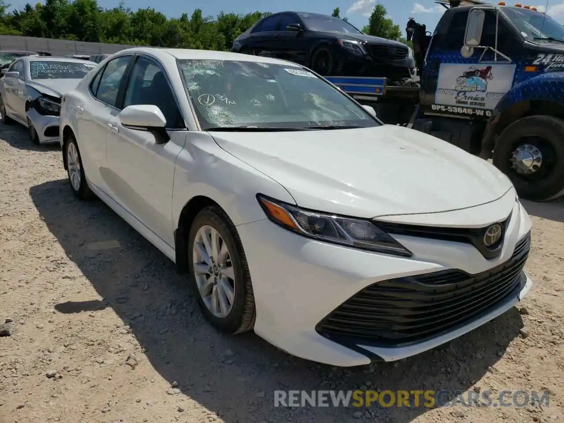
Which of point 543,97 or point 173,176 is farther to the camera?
point 543,97

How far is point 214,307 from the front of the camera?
107 inches

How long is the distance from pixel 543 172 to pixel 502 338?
3.39 metres

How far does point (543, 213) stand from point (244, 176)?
415cm

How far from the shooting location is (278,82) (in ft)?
11.6

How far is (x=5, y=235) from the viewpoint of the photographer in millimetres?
4168

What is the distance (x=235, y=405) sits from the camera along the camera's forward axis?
2.25 m

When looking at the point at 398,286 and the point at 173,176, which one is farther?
the point at 173,176

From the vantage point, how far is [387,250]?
207cm

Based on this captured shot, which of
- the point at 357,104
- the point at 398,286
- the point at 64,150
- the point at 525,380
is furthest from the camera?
the point at 64,150

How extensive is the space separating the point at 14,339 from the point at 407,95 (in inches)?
253

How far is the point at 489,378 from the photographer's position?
8.06 feet

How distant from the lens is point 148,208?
10.7 feet

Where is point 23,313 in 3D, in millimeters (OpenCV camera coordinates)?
(-1602, 630, 2959)

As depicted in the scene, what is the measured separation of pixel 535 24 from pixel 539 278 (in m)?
4.02

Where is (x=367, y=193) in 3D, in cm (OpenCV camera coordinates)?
(40, -9, 223)

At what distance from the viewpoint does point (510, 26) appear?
589 cm

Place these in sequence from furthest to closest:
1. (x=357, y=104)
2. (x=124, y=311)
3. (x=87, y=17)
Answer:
(x=87, y=17) > (x=357, y=104) > (x=124, y=311)

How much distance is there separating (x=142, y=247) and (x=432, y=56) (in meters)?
4.85

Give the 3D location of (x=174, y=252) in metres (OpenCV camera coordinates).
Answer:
(-0.67, 0.26, 3.00)

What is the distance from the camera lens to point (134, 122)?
296 cm

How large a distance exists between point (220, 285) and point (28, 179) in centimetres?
438

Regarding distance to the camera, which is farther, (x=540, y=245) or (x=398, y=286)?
(x=540, y=245)
